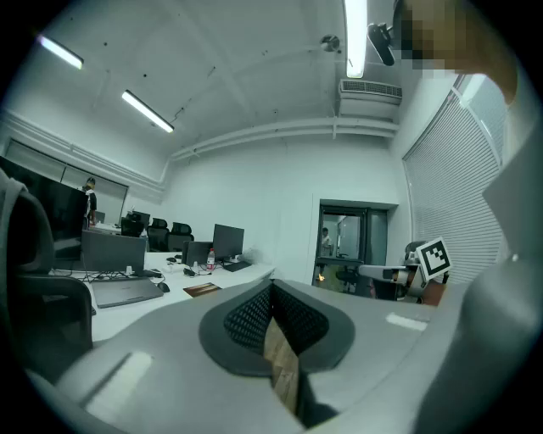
[INFO] dist the surface at (193, 286) to the surface at (321, 235) (m): 1.74
[INFO] farther from viewpoint the surface at (193, 286) vs the surface at (363, 250): surface at (363, 250)
[INFO] shallower of the surface at (179, 186) and the surface at (354, 257): surface at (354, 257)
[INFO] the surface at (348, 141) depth (from camera) (m): 1.81
[INFO] camera range to the surface at (181, 229) (m): 1.69
[INFO] the surface at (321, 235) distance from lens (m): 1.88
